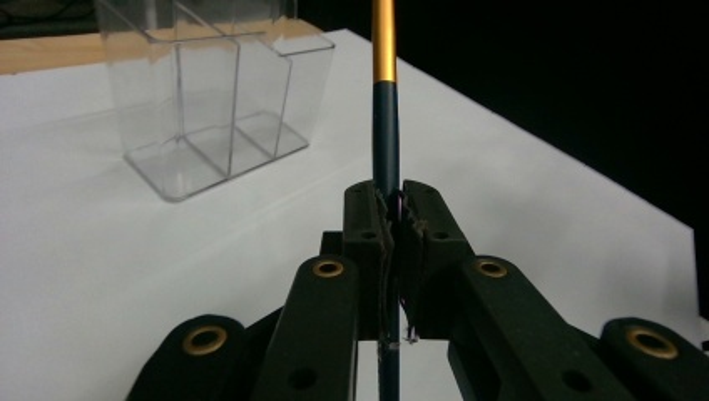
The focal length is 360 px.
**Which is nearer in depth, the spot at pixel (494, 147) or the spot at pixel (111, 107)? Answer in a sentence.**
It's the spot at pixel (111, 107).

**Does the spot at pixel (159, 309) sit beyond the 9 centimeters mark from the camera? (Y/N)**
Y

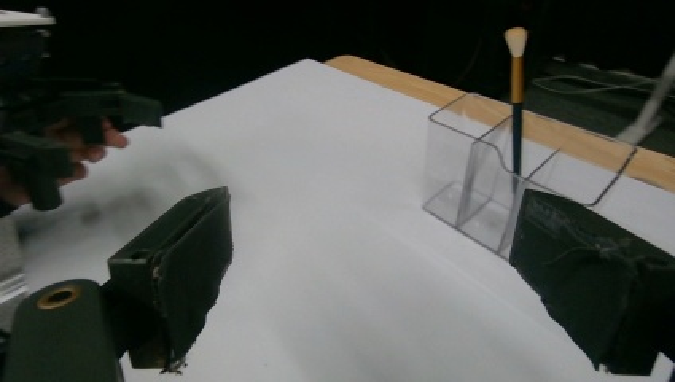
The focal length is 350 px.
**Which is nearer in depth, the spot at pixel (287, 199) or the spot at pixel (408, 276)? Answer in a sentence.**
It's the spot at pixel (408, 276).

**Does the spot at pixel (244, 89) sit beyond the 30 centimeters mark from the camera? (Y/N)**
Y

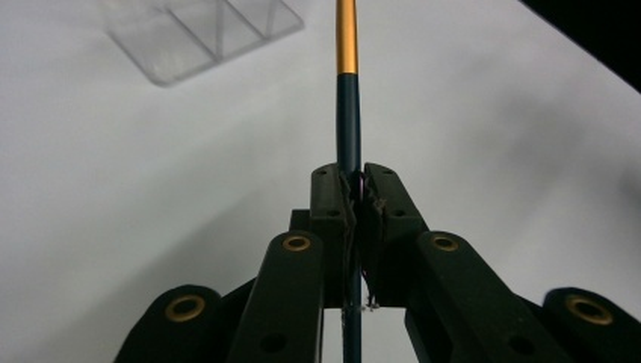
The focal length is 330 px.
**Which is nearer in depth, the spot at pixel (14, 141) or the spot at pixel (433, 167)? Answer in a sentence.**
It's the spot at pixel (14, 141).

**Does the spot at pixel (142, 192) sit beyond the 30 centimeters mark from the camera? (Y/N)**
N

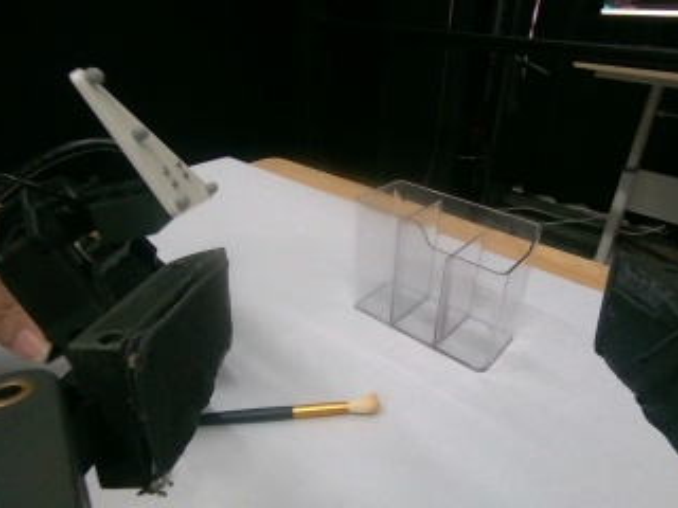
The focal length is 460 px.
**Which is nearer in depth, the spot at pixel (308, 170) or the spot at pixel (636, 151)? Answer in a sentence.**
It's the spot at pixel (308, 170).

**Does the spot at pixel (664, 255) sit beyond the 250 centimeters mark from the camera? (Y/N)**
N

